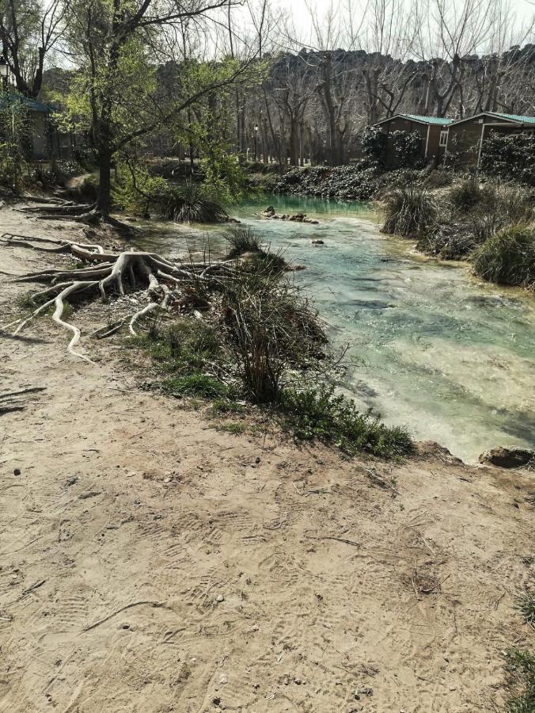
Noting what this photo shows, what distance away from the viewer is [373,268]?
1228 cm

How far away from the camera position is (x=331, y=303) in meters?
9.44

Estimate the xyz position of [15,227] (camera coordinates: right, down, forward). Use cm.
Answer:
(-533, -272, 1097)

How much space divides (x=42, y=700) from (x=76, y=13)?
13.7m

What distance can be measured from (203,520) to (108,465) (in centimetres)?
87

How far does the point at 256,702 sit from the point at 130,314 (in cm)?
544

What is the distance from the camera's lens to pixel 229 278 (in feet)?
25.1

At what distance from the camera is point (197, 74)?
1273cm

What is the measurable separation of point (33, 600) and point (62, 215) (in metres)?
12.6

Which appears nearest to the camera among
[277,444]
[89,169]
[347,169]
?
[277,444]

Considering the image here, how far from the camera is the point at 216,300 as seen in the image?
24.6 ft

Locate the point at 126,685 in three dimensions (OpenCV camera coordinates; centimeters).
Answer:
(-61, 143, 226)

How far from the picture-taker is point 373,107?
37656mm

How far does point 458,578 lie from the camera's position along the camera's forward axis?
3092 mm

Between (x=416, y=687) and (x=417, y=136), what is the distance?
30.2m

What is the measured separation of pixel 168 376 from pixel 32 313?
2461 millimetres

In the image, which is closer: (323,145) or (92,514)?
(92,514)

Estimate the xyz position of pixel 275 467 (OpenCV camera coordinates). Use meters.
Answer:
(0.06, 0.85, 4.01)

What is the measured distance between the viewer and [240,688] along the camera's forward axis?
7.57 feet

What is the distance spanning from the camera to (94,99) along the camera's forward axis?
39.9ft

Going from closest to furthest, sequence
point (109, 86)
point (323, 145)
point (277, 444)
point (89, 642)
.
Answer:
1. point (89, 642)
2. point (277, 444)
3. point (109, 86)
4. point (323, 145)

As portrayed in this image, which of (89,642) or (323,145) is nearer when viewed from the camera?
(89,642)

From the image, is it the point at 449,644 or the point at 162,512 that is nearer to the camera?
the point at 449,644
